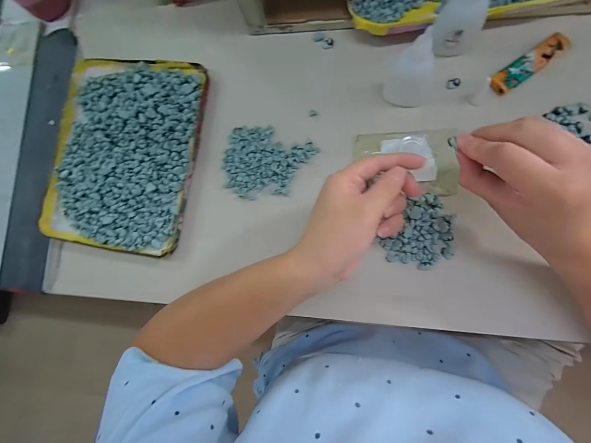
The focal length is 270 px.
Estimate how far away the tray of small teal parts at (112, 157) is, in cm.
34.6
